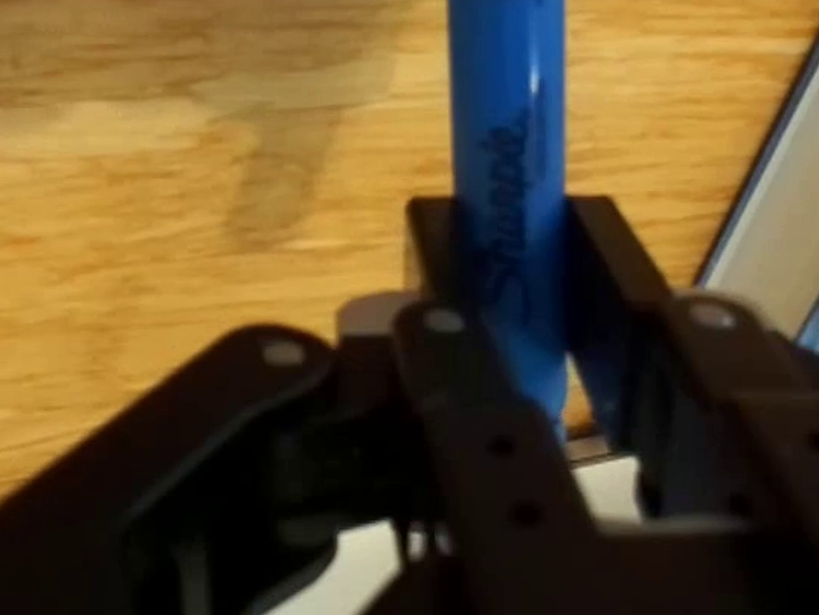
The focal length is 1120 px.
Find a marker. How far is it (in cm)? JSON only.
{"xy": [505, 6], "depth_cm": 15.6}
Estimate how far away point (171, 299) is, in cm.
22.0
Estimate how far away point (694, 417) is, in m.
0.112
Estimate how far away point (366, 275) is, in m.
0.239
